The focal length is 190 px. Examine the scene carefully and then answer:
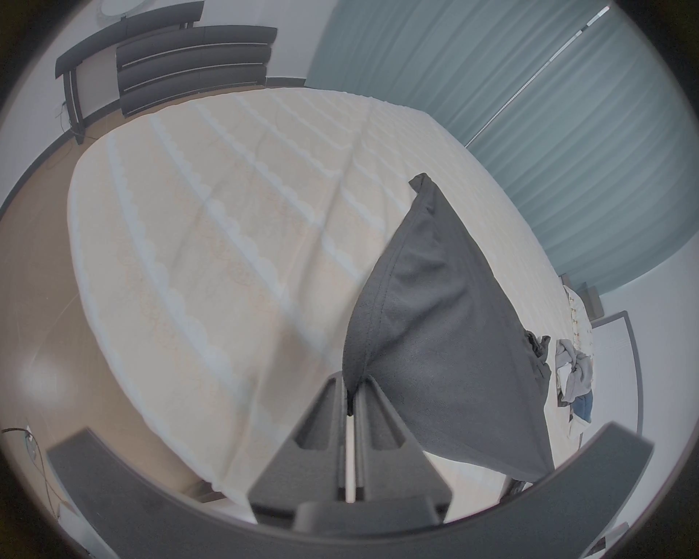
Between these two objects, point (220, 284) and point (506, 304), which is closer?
point (220, 284)

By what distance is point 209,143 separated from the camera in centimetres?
17.9

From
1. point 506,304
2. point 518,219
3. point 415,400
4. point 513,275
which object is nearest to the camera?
point 415,400

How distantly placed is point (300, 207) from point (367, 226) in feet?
0.267

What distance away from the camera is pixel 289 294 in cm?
15.5

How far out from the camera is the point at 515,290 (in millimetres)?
363

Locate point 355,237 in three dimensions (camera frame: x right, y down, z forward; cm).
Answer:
(0.8, -4.7, 20.9)

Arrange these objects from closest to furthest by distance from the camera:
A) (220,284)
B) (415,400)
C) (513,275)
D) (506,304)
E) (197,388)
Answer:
(197,388) < (220,284) < (415,400) < (506,304) < (513,275)

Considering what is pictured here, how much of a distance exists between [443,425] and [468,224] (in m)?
0.380

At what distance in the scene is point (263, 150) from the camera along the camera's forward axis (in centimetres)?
21.0

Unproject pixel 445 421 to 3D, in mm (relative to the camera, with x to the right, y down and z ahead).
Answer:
(108, 158, 166)

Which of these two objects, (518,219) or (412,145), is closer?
(412,145)

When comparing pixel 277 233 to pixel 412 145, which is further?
pixel 412 145

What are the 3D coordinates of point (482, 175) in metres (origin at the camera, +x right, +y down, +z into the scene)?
(0.597, -0.465, 0.671)

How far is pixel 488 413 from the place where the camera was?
0.196 meters

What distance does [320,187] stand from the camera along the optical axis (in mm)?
220

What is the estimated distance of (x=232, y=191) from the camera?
17.0 cm

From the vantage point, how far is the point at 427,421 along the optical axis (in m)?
0.158

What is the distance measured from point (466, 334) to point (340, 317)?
18.3cm

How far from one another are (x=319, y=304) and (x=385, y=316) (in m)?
0.062

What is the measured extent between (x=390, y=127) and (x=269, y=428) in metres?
0.639

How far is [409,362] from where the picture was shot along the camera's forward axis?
0.565ft

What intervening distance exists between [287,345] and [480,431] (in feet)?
0.909
